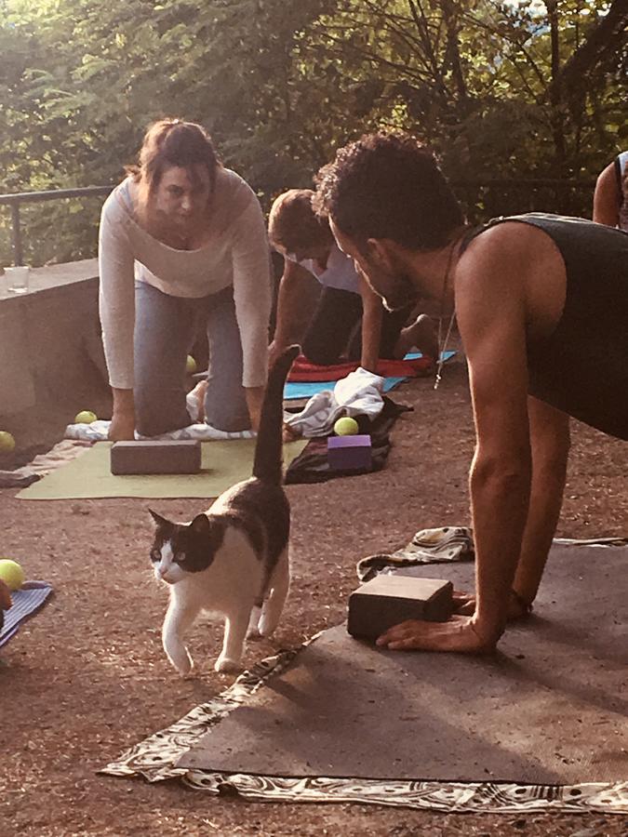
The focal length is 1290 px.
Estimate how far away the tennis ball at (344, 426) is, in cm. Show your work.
Edges: (333, 426), (359, 426)
Physical size ≈ 11.3 cm
Apparent size = 359 - 333 = 26 px
Distance from the camera = focal length × physical size / apparent size = 1290 × 11.3 / 26 = 560.7 cm
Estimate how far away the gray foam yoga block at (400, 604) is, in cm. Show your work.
Edges: (347, 617), (452, 585)
Physical size ≈ 25.9 cm
Apparent size = √((452 - 347)² + (617 - 585)²) = 110 px
Distance from the camera = focal length × physical size / apparent size = 1290 × 25.9 / 110 = 303.7 cm
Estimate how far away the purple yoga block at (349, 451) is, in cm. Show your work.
Edges: (327, 453), (372, 453)
Physical size ≈ 17.7 cm
Apparent size = 372 - 327 = 45 px
Distance from the camera = focal length × physical size / apparent size = 1290 × 17.7 / 45 = 507.4 cm
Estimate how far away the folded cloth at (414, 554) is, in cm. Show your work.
Edges: (356, 564), (473, 540)
Physical size ≈ 34.7 cm
Apparent size = √((473 - 356)² + (564 - 540)²) = 119 px
Distance from the camera = focal length × physical size / apparent size = 1290 × 34.7 / 119 = 376.2 cm
